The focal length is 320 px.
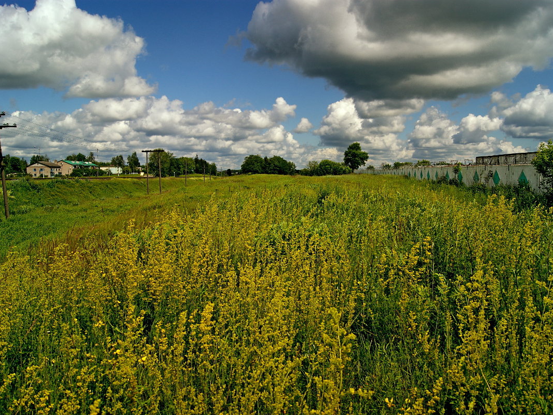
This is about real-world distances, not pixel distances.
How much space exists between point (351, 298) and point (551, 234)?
4.09 meters

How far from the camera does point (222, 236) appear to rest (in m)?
6.04

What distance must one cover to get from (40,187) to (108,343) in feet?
149

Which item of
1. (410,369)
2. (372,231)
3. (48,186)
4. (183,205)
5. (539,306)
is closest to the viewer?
(410,369)

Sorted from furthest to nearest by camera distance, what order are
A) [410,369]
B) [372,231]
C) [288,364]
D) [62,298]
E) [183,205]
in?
[183,205] > [372,231] > [62,298] > [410,369] > [288,364]

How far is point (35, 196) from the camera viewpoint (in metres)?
36.9

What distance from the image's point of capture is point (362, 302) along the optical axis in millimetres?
3978

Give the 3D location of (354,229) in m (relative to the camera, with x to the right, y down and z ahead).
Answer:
(1.53, 0.43, 6.30)

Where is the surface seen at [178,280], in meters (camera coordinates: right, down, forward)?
(-1.17, 0.87, 3.91)

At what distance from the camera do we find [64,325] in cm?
300

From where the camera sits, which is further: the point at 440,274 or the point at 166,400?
the point at 440,274

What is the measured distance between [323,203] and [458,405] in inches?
328

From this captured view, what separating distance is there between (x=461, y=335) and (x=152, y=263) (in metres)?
3.68

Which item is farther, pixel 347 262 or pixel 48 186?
pixel 48 186

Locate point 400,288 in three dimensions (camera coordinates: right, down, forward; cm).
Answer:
(151, 99, 390)

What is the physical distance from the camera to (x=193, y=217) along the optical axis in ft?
26.9

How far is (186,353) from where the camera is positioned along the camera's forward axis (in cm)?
326

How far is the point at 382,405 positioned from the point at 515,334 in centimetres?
132

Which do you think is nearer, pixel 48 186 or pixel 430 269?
pixel 430 269

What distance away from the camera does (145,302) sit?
163 inches

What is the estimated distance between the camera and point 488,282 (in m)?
3.82

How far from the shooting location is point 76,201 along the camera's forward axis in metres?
40.1

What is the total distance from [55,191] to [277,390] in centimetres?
4702
